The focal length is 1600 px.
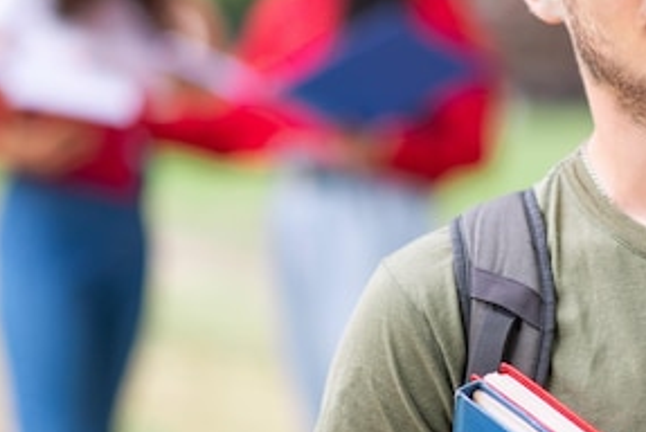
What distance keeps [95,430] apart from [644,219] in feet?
8.56

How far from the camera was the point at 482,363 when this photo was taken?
1.63 metres

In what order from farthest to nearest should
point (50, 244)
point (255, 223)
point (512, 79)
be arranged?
point (512, 79) > point (255, 223) > point (50, 244)

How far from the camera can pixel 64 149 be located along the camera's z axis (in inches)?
161

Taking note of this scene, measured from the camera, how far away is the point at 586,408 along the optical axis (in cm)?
163

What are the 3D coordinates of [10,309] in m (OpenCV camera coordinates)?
(-0.78, 0.23, 4.12)

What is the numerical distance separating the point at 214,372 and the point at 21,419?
4.20 meters

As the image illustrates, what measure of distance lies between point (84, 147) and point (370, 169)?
807 millimetres

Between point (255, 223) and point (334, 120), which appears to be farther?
point (255, 223)

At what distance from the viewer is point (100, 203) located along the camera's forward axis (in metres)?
4.19

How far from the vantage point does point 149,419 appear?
720 cm

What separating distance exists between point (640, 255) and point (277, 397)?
616 centimetres

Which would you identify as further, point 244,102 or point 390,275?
point 244,102

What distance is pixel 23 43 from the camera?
4302 millimetres

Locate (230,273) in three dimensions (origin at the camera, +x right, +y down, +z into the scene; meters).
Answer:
(-0.64, 0.40, 11.36)

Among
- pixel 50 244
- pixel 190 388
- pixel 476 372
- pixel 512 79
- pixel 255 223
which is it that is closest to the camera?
pixel 476 372

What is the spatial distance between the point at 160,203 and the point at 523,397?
1310 cm

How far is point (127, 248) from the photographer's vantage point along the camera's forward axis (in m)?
4.24

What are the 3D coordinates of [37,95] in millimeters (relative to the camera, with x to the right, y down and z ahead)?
(-701, -298, 4024)

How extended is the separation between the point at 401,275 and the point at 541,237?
0.15 meters

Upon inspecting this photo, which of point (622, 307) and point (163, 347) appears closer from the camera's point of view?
point (622, 307)

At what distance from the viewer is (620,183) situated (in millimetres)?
1743

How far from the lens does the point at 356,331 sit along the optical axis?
5.61ft
